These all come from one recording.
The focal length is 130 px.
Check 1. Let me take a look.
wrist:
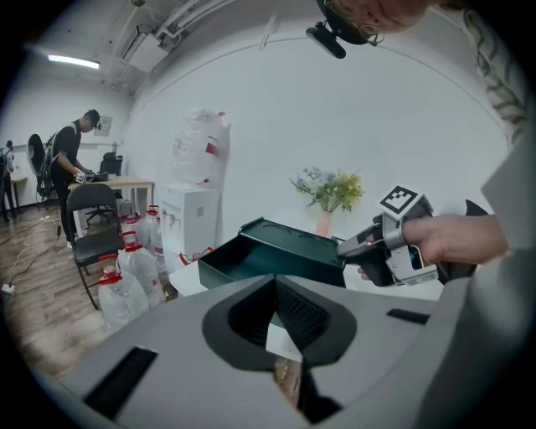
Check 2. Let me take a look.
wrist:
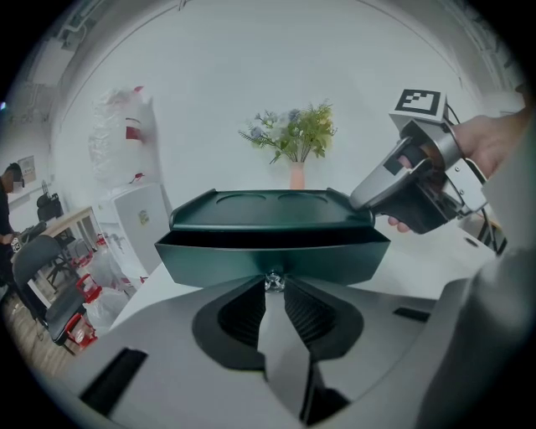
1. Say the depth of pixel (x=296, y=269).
11.7 cm
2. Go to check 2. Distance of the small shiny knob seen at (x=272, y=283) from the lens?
11.0 cm
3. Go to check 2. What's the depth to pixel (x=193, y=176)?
53.4 cm
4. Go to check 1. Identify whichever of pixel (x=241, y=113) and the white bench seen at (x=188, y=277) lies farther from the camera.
pixel (x=241, y=113)
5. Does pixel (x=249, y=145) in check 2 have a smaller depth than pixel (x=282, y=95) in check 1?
yes
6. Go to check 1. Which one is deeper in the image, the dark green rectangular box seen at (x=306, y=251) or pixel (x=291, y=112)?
pixel (x=291, y=112)
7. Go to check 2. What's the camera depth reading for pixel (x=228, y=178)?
53.9 cm
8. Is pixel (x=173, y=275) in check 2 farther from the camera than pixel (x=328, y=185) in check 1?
no
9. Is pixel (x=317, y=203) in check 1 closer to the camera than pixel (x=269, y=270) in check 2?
no
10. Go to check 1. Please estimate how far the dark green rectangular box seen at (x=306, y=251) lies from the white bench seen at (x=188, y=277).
24.5 cm
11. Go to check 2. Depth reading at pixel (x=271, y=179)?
53.8 cm
